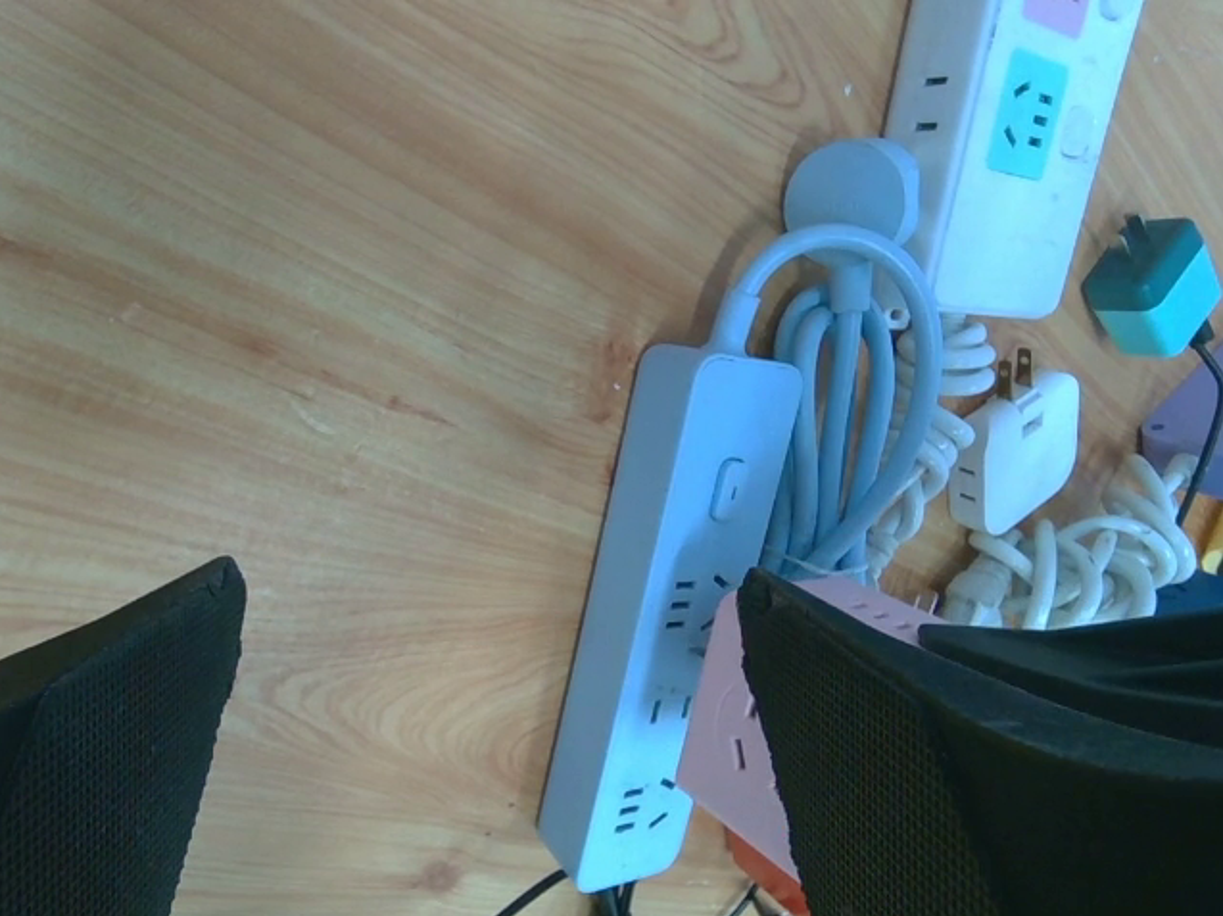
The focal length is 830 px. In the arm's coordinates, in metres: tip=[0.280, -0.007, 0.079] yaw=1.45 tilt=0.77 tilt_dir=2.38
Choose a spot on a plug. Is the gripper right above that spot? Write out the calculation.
Plug: at (1149, 283)
Where the gripper would land: (346, 473)
Offset right in the image: about 0.333 m
Offset up in the image: about 0.043 m
Image right, in the arm's axes = (cos(yaw), sin(yaw)) = (cos(1.45), sin(1.45)) = (0.121, 0.993)
Image up, in the arm's axes = (-sin(yaw), cos(yaw)) = (-0.993, 0.121)
Move = offset right * image right + offset up * image up = 0.333 * (0.121, 0.993) + 0.043 * (-0.993, 0.121) = (-0.002, 0.336) m
New position = tip + move = (0.280, -0.007) + (-0.002, 0.336) = (0.278, 0.329) m
Distance to move = sqrt((-0.002)^2 + 0.336^2) = 0.336 m
Lined up (within 0.02 m)? 0.336 >= 0.02, so no
